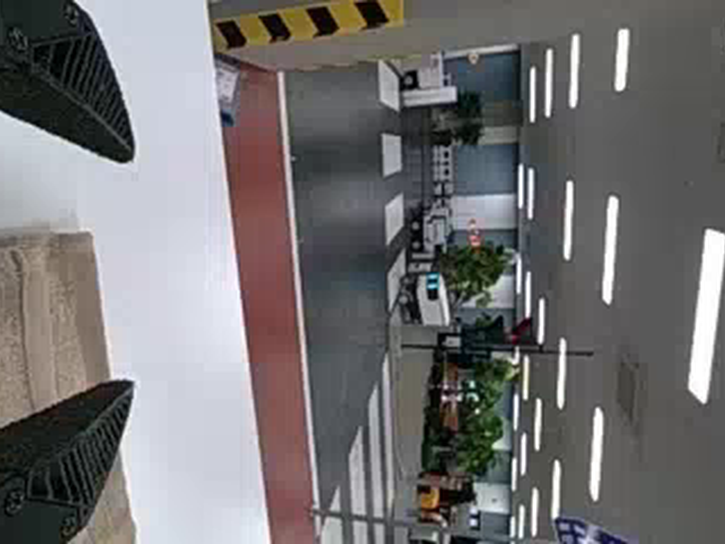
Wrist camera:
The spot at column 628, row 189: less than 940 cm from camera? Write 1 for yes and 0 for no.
1

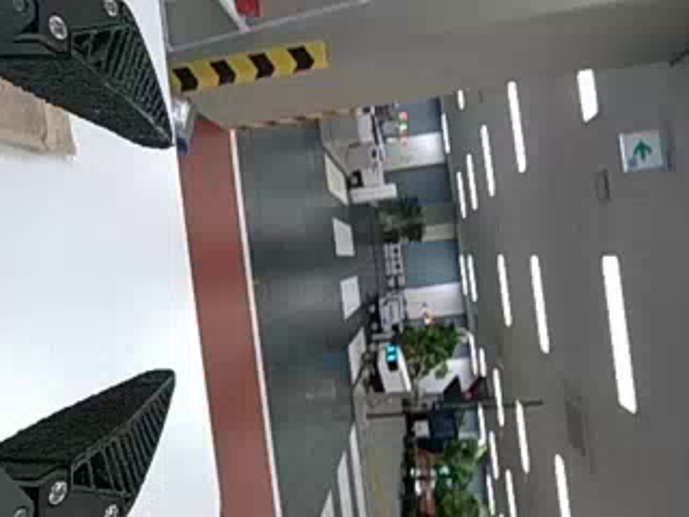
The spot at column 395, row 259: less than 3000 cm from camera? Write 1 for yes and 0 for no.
1

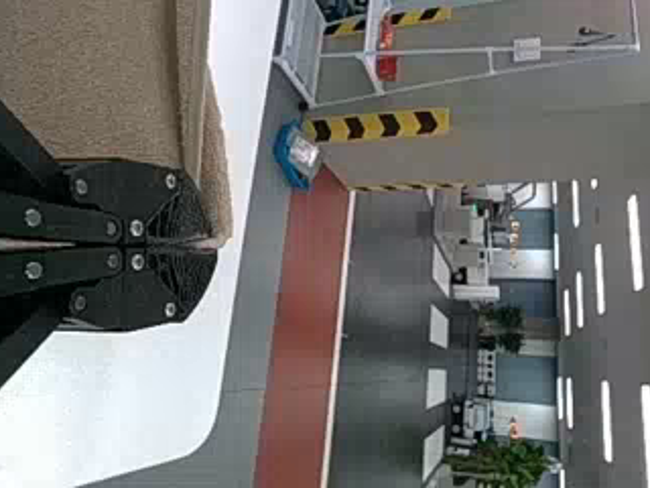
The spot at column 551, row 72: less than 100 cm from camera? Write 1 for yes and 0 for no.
0

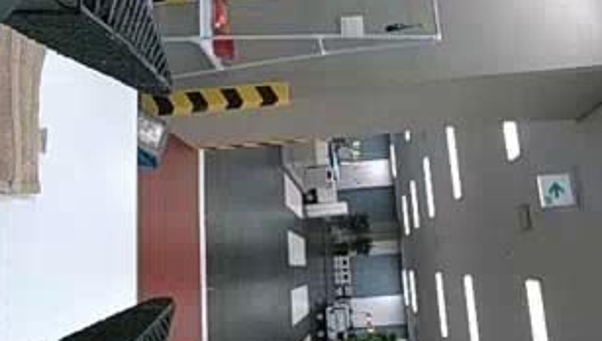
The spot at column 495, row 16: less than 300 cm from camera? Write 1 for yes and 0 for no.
1

